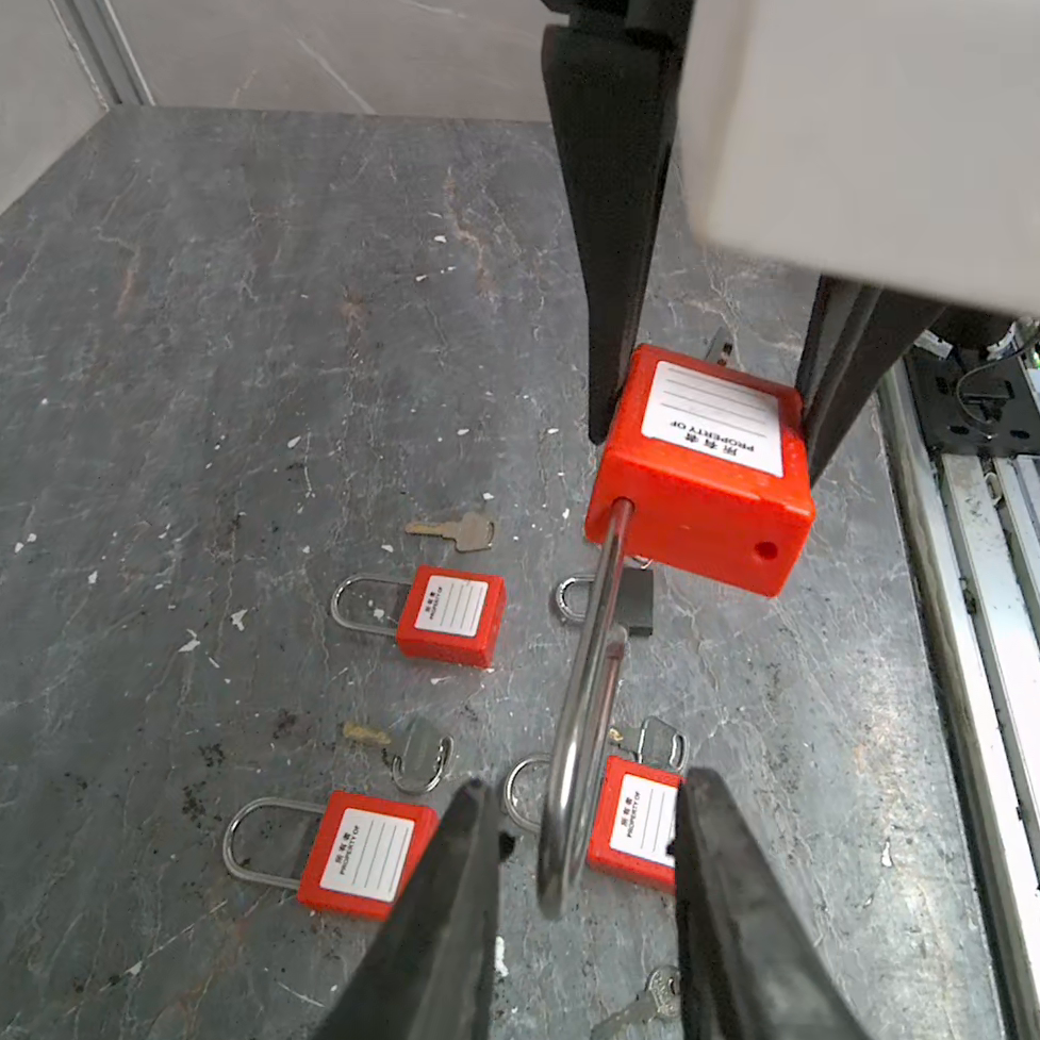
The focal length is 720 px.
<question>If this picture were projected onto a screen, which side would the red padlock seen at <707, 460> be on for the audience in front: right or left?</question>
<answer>Right</answer>
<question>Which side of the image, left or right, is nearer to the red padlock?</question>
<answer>Right</answer>
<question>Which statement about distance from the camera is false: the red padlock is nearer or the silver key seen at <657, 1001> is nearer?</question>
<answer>The silver key is nearer</answer>
